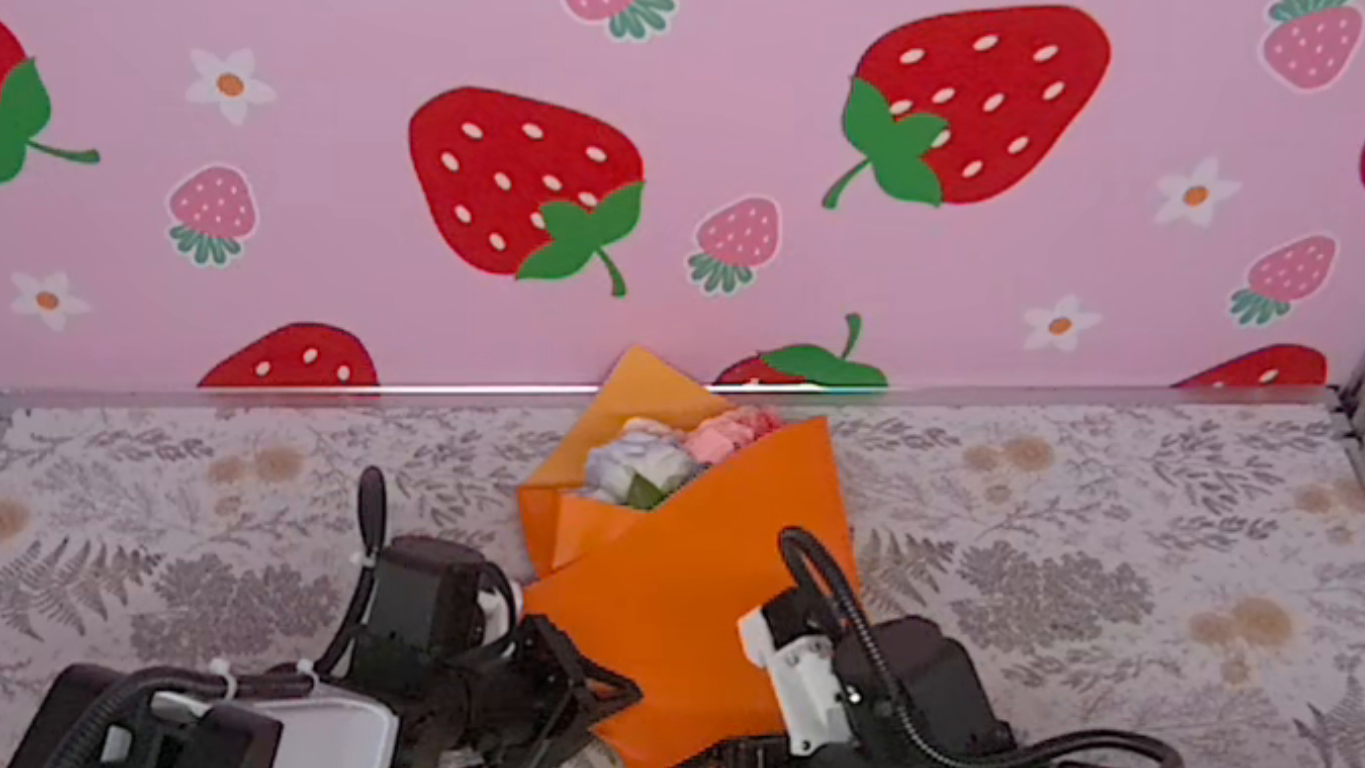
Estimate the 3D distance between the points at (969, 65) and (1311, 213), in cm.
31.4
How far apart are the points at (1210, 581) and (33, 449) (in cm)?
94.0
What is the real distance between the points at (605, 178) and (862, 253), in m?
0.21
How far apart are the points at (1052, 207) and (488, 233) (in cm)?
43.7
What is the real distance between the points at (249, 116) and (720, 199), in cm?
35.8
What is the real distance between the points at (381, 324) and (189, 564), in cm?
26.1
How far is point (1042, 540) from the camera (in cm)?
114.9
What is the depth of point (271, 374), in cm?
127.5
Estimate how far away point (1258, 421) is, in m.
1.24
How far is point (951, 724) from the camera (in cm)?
71.2
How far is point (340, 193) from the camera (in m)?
1.12
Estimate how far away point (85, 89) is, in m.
1.06
